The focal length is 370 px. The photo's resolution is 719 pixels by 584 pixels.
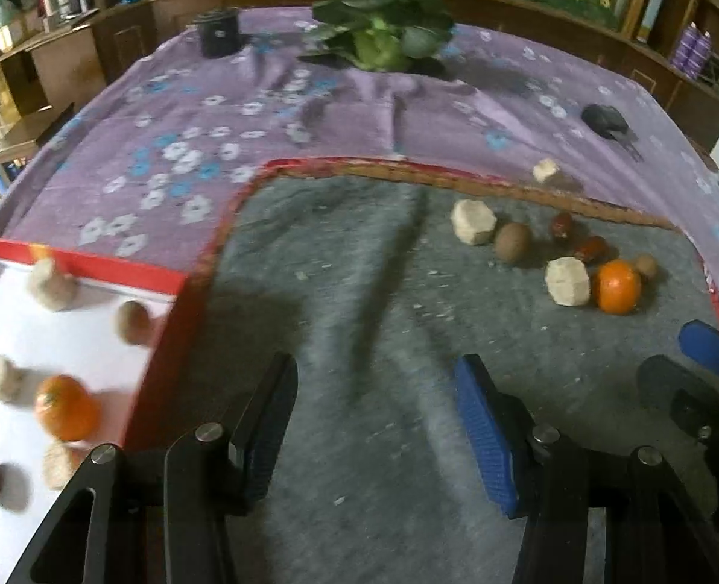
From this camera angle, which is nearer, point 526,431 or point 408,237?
point 526,431

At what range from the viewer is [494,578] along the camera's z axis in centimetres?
12.3

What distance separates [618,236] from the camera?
24.1cm

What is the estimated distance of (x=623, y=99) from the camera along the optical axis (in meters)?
0.418

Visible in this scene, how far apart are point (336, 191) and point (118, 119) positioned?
298mm

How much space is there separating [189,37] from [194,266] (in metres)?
0.481

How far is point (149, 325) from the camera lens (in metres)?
0.171

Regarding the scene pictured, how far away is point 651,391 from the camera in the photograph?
0.343 feet

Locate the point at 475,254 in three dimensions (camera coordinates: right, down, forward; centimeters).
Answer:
(7.2, -2.3, 22.4)

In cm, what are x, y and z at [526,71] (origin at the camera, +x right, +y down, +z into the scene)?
(23.9, -31.6, 42.6)

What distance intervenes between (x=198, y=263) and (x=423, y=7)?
1.107ft

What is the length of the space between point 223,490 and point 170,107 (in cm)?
39.5

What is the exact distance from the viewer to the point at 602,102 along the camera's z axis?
1.318 feet

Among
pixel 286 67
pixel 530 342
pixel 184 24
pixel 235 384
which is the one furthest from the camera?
pixel 184 24

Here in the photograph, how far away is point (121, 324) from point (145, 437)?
0.061 meters

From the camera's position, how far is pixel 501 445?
75mm

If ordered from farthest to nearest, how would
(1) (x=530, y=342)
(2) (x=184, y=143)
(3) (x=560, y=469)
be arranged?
(2) (x=184, y=143) > (1) (x=530, y=342) > (3) (x=560, y=469)

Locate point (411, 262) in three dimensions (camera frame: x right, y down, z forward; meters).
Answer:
(0.031, -0.017, 0.219)

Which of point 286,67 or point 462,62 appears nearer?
point 286,67

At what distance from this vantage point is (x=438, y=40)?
302mm

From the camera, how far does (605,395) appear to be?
17.4cm

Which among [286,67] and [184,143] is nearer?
[184,143]
